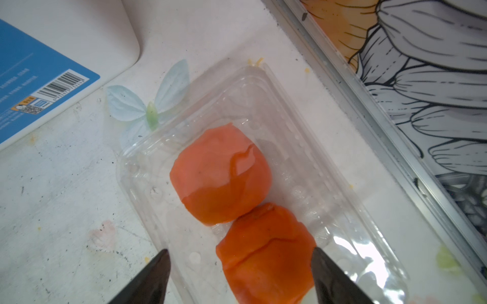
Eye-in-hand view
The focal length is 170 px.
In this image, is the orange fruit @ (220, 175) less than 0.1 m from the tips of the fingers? yes
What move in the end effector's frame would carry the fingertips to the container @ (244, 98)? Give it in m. right by 0.004, up by 0.058 and forward by 0.137
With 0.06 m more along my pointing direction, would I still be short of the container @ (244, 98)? yes
